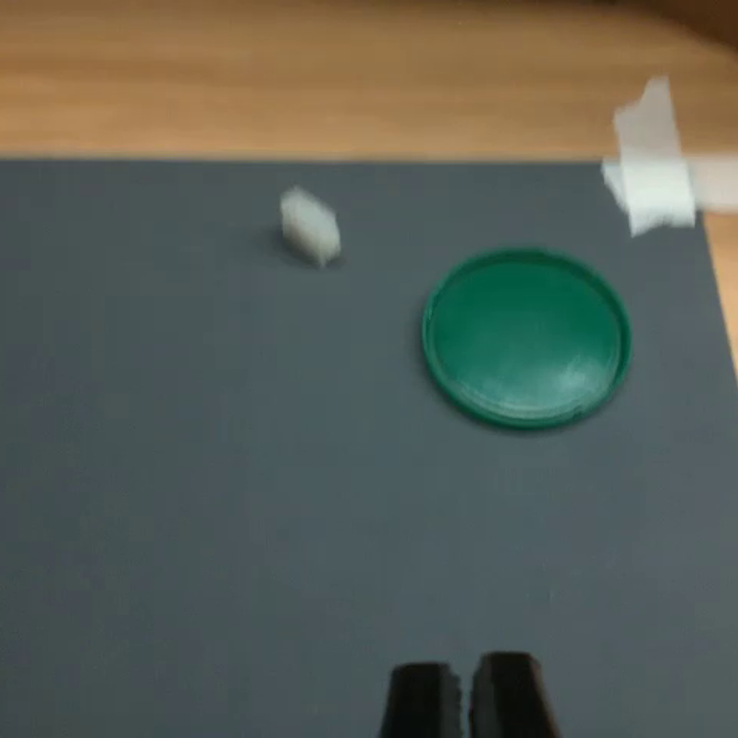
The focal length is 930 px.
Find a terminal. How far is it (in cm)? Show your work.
Location: (309, 228)
Edge pixels: (280, 204), (341, 249)
Size in pixels = sqrt((341 - 280)**2 + (249 - 204)**2) = 76 px
Physical size ~ 3.2 cm
Depth = focal length * physical size / size in pixels = 930 * 3.2 / 76 = 39.2 cm
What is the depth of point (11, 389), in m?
0.372
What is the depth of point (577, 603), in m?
0.338
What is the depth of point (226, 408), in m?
0.371
